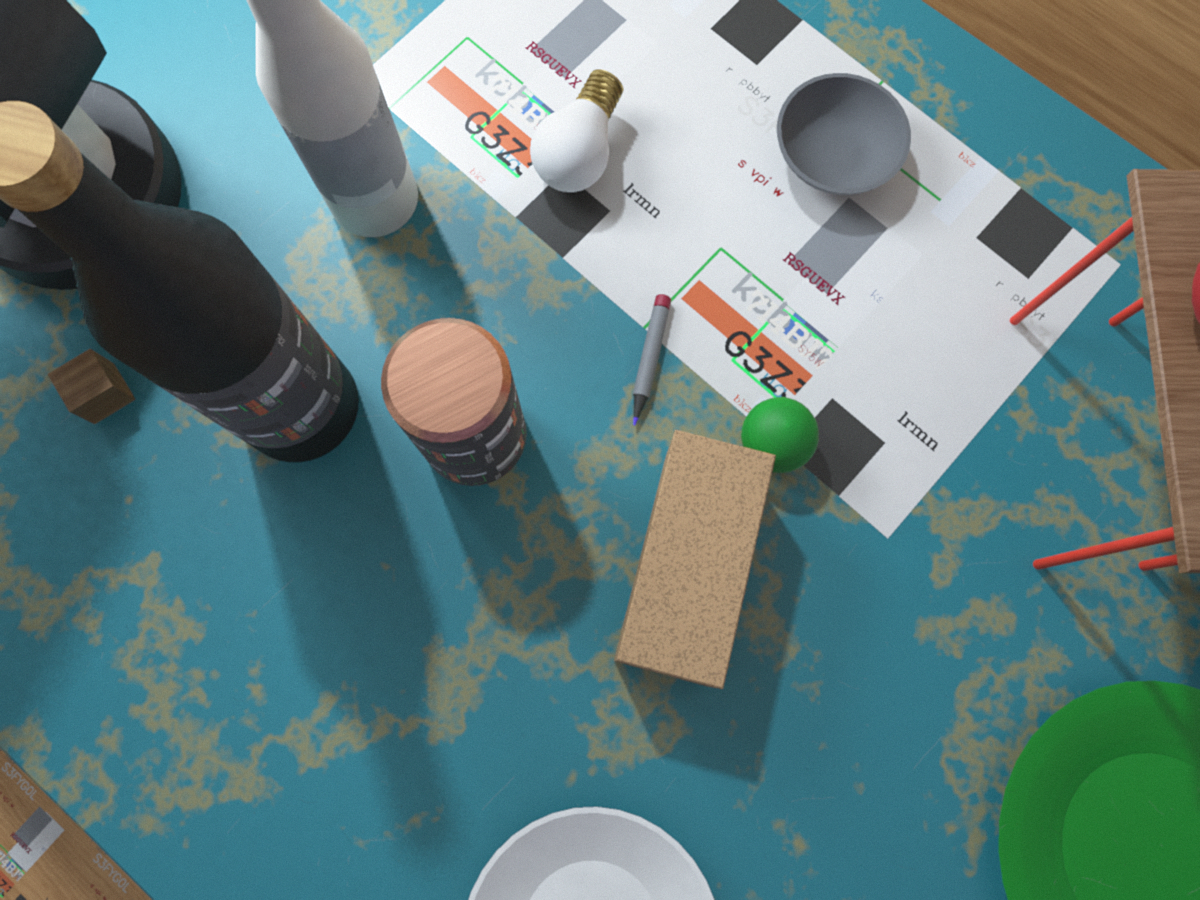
Q: camera to the box located at <696, 560> distance pls
Report lengths in metres. No need to be exact.
A: 0.50
Q: is the cube located at <91, 386> behind the point at <317, 121> depth-wise
(yes/no)
A: yes
Q: Is the can located at <456, 400> more than 0.25 m from where the picture was taken? (yes/no)
A: yes
Q: dist the box located at <696, 560> to the can located at <456, 400>, in metres? No need to be exact.
A: 0.15
Q: Checking: how far is the ball located at <781, 432> from the cube located at <91, 386>, in metres? No need to be exact.
A: 0.42
Q: Work out how far the ball located at <781, 432> is from the camera's viewpoint. Report lengths in metres. No need to be exact.
A: 0.54
Q: How far is it from the point at <317, 121> over to the point at <1039, 890>, in metres? No need to be exact.
A: 0.57
